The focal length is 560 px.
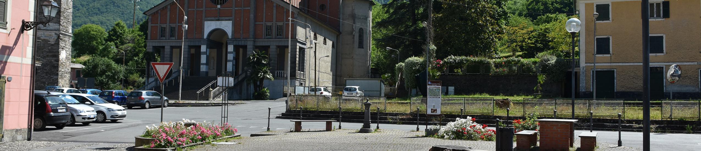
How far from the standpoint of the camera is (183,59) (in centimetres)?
5559

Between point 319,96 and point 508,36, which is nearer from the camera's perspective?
point 319,96

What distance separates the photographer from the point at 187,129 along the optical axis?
45.0ft

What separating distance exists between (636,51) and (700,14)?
4271 mm

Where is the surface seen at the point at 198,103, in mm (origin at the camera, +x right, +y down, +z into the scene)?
(-11110, 2025, 41094)

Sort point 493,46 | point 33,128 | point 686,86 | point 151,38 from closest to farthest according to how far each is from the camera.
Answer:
1. point 33,128
2. point 686,86
3. point 493,46
4. point 151,38

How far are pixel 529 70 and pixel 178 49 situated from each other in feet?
116

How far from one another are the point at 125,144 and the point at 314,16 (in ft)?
160

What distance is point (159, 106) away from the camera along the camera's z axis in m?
38.3

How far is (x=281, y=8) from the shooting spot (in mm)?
53531

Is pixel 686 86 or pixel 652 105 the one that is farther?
pixel 686 86

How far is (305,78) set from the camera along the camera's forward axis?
5672 cm

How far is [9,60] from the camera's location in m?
14.5

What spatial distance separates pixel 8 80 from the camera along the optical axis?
1444cm

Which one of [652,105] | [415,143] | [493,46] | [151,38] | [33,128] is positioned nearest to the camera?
[415,143]

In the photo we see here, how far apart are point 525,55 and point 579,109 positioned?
150 feet

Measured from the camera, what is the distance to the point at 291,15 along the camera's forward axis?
175 feet

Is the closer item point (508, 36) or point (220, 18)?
point (220, 18)

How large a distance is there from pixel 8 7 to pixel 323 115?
16237 mm

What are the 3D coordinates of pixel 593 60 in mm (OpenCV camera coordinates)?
(16048, -970, 36969)

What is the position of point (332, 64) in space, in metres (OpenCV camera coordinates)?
(-2.18, -1.26, 66.94)

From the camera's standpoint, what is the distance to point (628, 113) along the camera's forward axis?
2403 centimetres

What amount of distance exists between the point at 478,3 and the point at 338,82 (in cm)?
2681
